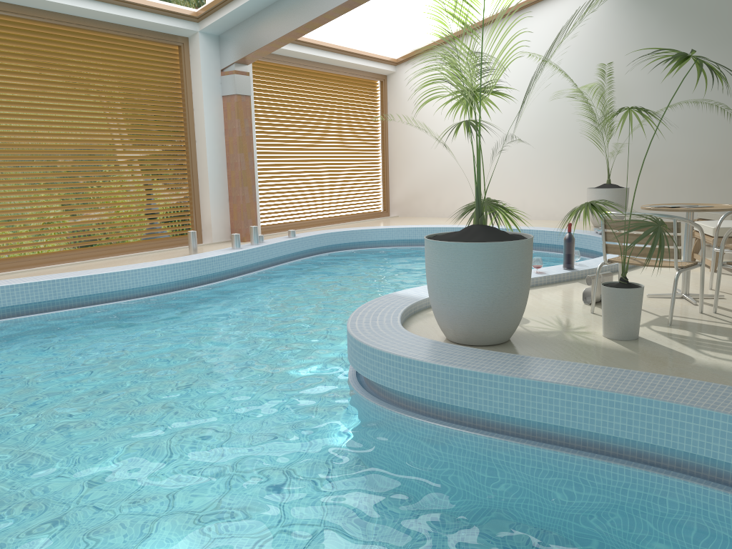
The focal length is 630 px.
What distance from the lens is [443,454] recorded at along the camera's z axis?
297cm

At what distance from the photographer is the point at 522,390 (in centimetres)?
301

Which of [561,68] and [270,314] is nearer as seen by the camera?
[270,314]

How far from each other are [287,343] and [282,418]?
1519mm

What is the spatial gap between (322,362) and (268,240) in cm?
494

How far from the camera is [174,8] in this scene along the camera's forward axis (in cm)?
856

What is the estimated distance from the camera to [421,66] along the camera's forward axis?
13044 mm

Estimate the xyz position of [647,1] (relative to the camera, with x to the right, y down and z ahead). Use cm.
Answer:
(467, -453, 1053)

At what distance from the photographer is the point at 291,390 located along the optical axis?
3.89 m

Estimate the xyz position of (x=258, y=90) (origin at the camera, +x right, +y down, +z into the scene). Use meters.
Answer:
(-1.83, -3.13, 10.78)

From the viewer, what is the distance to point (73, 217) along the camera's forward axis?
26.9ft

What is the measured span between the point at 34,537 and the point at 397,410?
1.82 m

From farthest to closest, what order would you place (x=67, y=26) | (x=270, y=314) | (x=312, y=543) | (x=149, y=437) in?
1. (x=67, y=26)
2. (x=270, y=314)
3. (x=149, y=437)
4. (x=312, y=543)

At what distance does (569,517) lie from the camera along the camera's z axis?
2.42m

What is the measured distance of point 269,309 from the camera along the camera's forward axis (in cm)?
619

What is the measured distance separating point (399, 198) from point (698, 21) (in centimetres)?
634

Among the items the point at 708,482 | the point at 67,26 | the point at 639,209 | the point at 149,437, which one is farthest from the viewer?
the point at 639,209

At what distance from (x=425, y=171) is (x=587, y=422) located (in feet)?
35.6

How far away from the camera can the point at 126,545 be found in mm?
2315

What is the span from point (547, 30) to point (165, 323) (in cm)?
913

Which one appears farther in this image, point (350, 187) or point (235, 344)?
point (350, 187)

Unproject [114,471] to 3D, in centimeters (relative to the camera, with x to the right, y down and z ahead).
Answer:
(-115, 90, 289)
